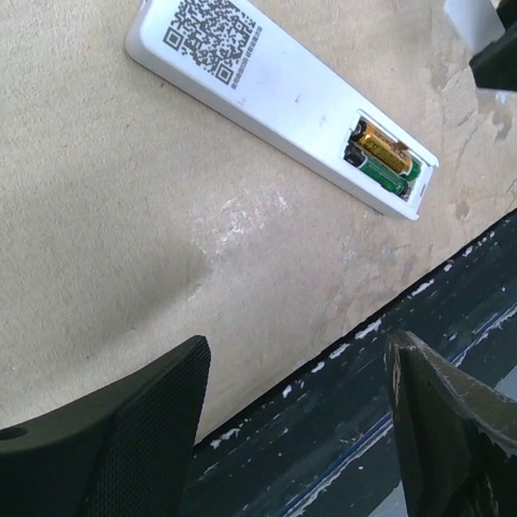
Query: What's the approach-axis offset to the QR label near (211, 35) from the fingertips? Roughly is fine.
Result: 8 centimetres.
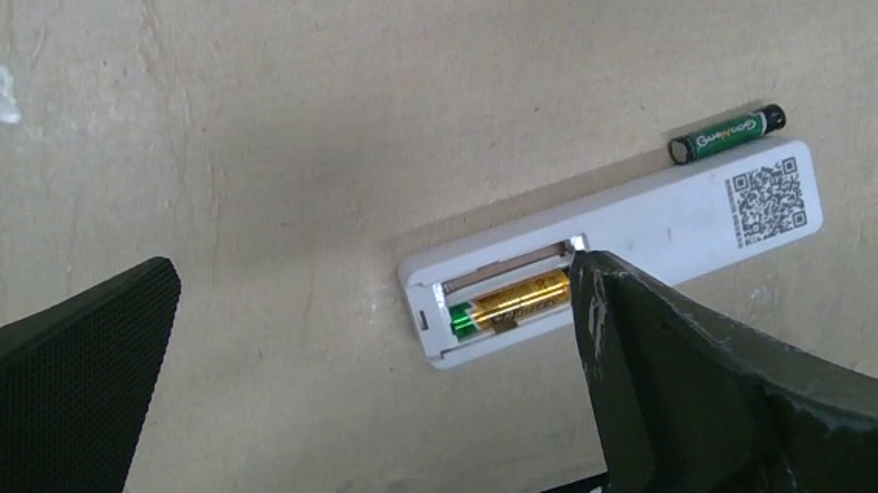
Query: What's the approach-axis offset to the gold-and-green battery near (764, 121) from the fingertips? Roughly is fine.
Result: 9 centimetres.
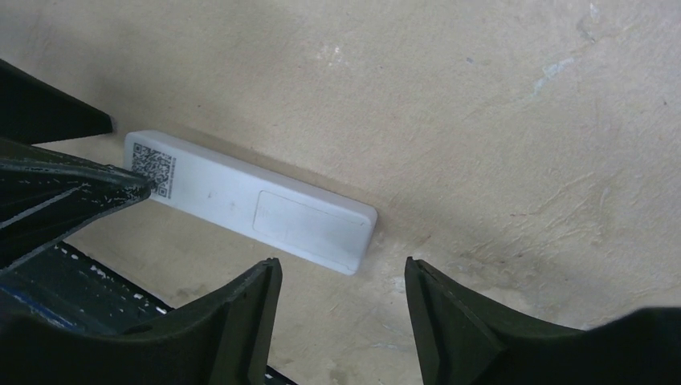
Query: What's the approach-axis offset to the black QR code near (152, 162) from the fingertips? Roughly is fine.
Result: 7 centimetres.
